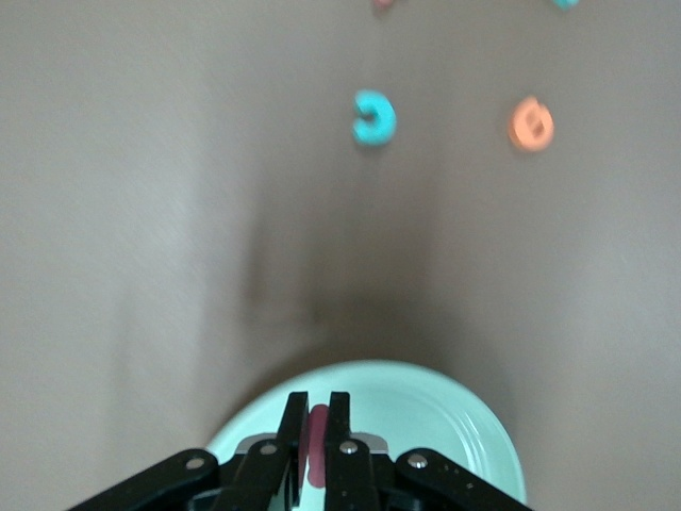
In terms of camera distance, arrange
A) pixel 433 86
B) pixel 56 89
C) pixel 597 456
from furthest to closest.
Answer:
pixel 597 456, pixel 433 86, pixel 56 89

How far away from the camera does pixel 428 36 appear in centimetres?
23.0

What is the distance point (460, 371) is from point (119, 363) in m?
0.192

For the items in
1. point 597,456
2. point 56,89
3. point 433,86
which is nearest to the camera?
point 56,89

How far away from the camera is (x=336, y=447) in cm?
11.7

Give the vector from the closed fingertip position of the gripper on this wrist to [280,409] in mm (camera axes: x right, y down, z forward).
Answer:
(-23, 15, 49)

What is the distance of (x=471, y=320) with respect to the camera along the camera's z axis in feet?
0.821

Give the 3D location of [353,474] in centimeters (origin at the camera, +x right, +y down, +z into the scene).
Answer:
(0.2, 5.3, 10.3)

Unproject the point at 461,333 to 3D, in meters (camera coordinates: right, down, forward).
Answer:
(0.071, 0.044, 0.250)

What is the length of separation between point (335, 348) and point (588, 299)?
16.9cm

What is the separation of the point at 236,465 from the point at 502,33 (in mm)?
257

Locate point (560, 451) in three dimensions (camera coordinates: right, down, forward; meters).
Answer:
(0.144, 0.128, 0.272)

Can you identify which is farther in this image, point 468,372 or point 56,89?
point 468,372

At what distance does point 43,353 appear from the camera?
0.206 m

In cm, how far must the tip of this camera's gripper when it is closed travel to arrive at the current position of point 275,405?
5.1

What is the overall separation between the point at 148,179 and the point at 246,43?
86 mm

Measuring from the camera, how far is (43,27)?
0.634ft

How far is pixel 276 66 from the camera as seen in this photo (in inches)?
8.47

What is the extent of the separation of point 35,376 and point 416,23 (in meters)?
0.274

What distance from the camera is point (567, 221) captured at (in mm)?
258

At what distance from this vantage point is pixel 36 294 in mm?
203

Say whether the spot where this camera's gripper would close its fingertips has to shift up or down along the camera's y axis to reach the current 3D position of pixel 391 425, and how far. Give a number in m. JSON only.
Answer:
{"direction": "down", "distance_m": 0.033}

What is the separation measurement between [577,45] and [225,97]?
21.1 cm

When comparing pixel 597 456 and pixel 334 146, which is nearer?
pixel 334 146

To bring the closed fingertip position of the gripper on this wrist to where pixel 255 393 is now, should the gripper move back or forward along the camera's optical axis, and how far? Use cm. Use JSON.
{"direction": "forward", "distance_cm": 6.4}

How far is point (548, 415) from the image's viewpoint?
0.268 m

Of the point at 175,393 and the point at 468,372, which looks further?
the point at 468,372
